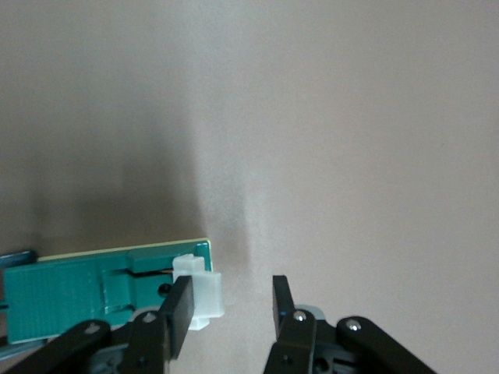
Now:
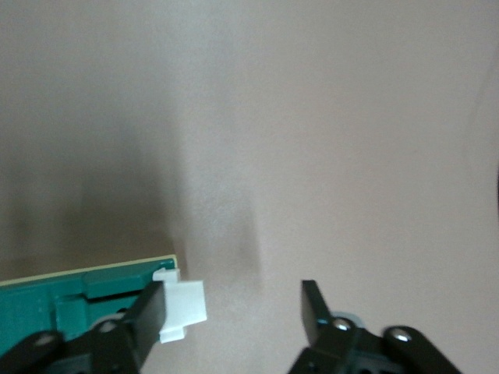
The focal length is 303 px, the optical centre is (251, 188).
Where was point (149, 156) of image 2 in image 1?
[184, 145]
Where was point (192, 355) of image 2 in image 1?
[221, 332]
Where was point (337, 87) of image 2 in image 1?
[364, 81]
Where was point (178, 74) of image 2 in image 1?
[213, 67]
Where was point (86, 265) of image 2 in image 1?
[127, 244]
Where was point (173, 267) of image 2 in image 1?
[205, 252]
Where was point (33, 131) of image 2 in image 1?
[81, 120]
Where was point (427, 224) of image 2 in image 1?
[450, 217]
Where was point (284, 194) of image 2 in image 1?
[310, 184]
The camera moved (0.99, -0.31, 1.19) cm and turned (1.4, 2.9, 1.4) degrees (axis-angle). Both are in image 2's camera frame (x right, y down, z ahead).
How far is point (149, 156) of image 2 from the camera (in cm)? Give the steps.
Same point in image 1: (184, 145)
Lens distortion: small
Corrected for the turn = (184, 145) rotated by (-1.4, -2.9, -1.4) degrees = (167, 154)
Parallax in x = 167 - 149 = 18 px
Pixels from centre = 167 - 251 = -84 px
Depth = (focal length · move right - pixels from centre · move ahead) / parallax = (303 · 0.99 - (-84) · 1.19) / 18 = (299.97 - (-99.96)) / 18 = 399.93 / 18 = 22.2 cm
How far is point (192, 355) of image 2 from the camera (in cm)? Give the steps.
Same point in image 1: (221, 332)
Lens distortion: small
Corrected for the turn = (221, 332) rotated by (-1.4, -2.9, -1.4) degrees = (209, 343)
Parallax in x = 209 - 192 = 17 px
Pixels from centre = 209 - 251 = -42 px
Depth = (focal length · move right - pixels from centre · move ahead) / parallax = (303 · 0.99 - (-42) · 1.19) / 17 = (299.97 - (-49.98)) / 17 = 349.95 / 17 = 20.6 cm
